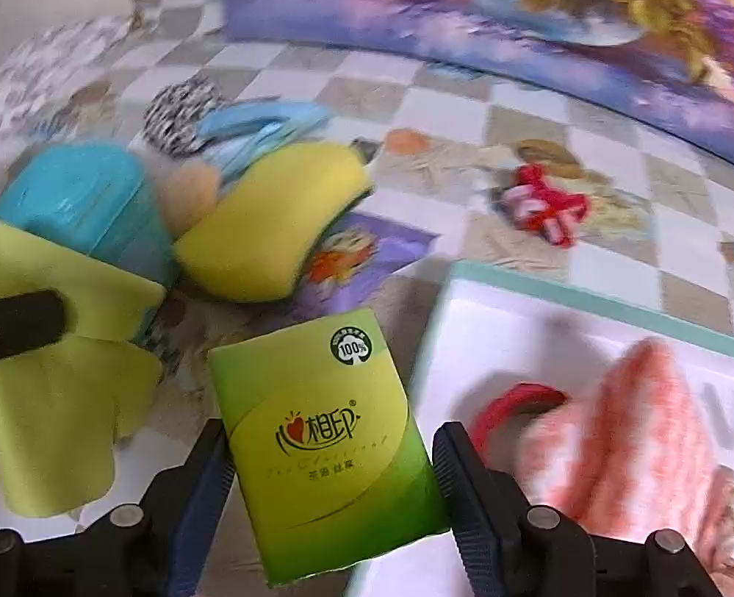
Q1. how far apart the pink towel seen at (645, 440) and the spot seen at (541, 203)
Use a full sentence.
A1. distance from the pink towel seen at (645, 440) to the spot seen at (541, 203) is roughly 15.3cm

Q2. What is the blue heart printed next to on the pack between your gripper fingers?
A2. The heart is red, beside Chinese characters.

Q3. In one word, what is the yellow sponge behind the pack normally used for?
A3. Cleaning

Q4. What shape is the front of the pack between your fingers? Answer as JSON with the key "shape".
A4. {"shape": "rectangle"}

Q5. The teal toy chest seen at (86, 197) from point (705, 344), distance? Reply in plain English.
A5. Straight-line distance, the teal toy chest seen at (86, 197) to point (705, 344): 31.6cm.

